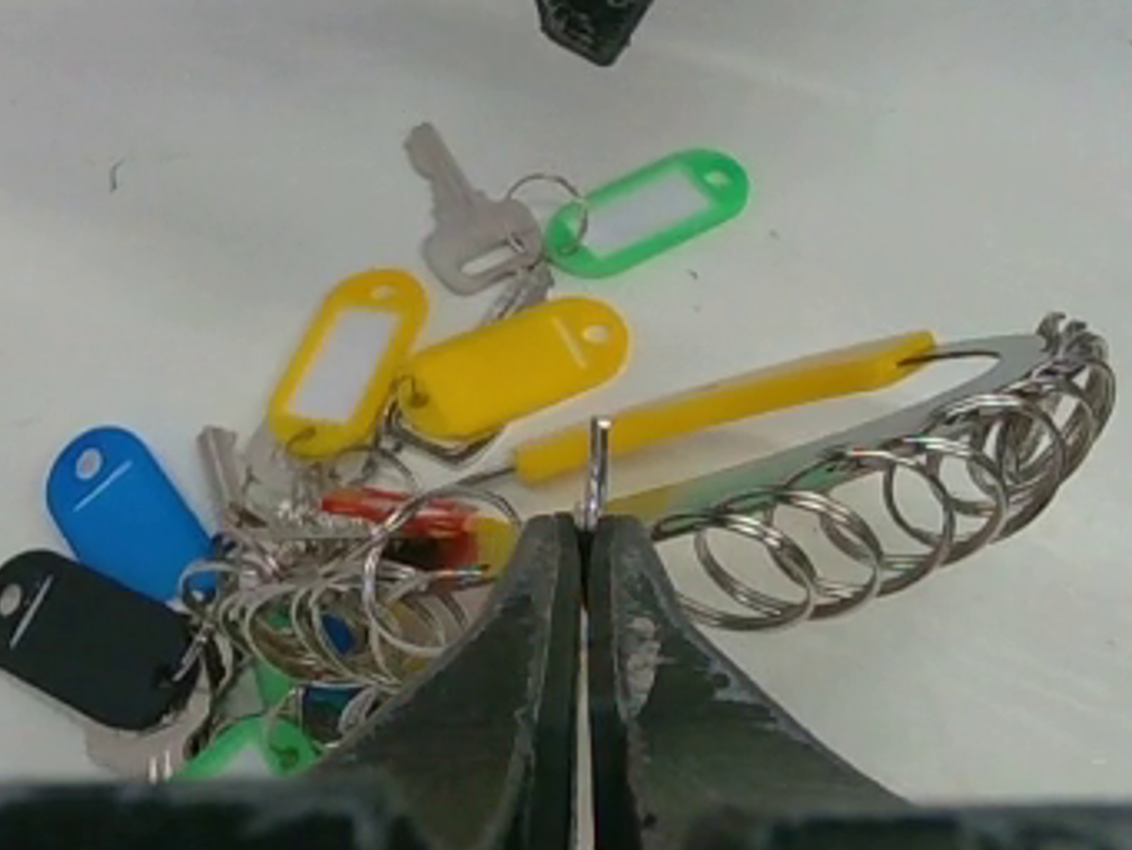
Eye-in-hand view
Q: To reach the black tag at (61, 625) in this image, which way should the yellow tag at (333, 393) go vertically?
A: down
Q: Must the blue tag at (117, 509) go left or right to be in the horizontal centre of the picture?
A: right
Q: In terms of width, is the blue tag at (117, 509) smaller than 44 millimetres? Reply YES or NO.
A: YES
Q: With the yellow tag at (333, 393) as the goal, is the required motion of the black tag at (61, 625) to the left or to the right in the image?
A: right
